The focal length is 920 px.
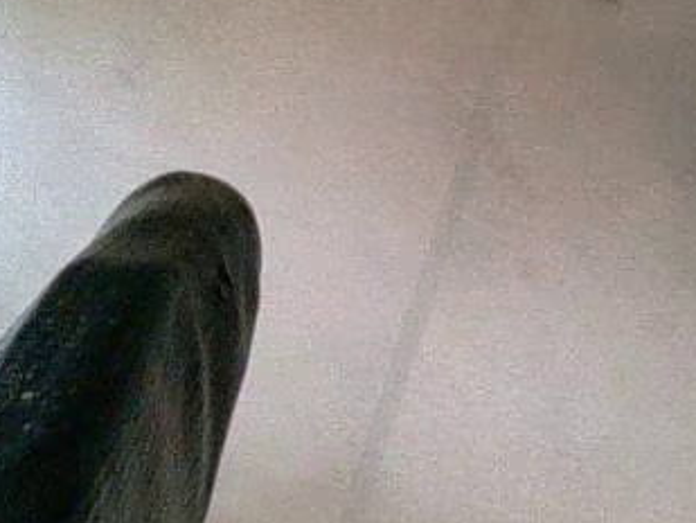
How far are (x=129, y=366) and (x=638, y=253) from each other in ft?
1.772

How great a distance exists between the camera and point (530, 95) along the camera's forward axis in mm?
567

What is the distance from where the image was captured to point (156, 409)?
0.233 feet

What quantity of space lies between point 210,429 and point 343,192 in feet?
1.696

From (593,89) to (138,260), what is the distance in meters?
0.522

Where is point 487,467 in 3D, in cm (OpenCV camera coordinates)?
(9.2, 13.4, 61.1)

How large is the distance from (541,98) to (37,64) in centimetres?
33.4

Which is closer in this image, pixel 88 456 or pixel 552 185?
pixel 88 456

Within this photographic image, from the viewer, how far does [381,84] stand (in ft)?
1.916

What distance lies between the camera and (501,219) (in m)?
0.583

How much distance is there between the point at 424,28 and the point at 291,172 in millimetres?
127

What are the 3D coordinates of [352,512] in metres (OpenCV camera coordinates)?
(0.005, 0.164, 0.629)

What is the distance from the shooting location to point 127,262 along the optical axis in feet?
0.256

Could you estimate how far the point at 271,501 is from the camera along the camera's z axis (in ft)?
2.087

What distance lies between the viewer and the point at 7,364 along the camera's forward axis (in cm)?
6.8

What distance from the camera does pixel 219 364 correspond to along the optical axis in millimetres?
90

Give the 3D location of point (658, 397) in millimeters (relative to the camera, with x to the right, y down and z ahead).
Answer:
(198, 87, 579)

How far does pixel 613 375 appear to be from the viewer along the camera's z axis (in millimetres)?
584

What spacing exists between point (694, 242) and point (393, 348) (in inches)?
8.08

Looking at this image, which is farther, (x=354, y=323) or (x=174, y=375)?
(x=354, y=323)
